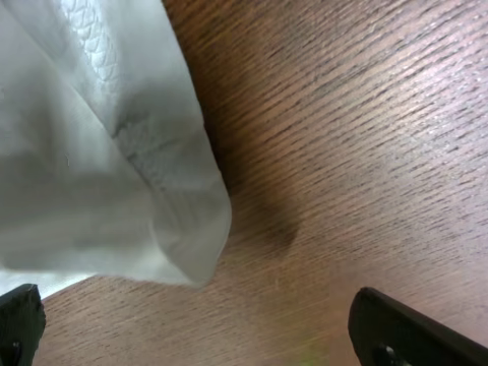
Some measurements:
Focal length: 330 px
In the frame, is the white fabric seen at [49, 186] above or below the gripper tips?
above
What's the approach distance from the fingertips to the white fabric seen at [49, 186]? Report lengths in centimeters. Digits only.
1.6
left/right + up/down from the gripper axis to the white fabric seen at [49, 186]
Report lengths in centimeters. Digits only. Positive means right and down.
(-4.3, -3.0)
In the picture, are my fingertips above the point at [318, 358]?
yes
